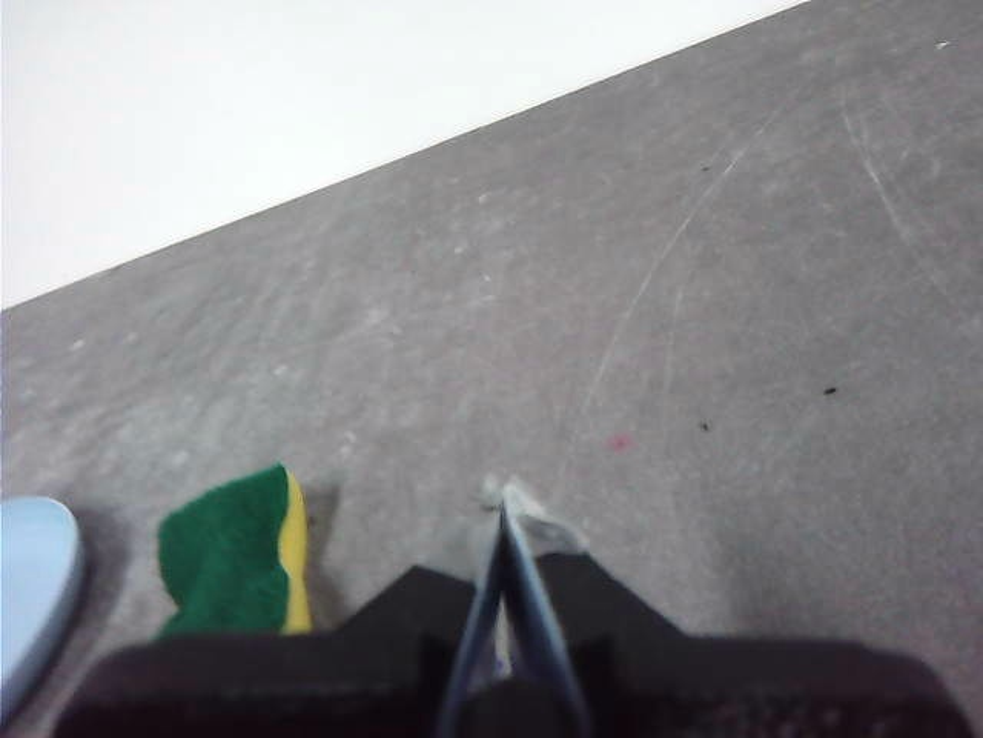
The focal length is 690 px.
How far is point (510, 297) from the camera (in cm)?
44.8
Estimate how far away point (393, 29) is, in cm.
70.6
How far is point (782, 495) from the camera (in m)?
0.263
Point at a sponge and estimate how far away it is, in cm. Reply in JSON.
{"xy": [234, 546], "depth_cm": 29.9}
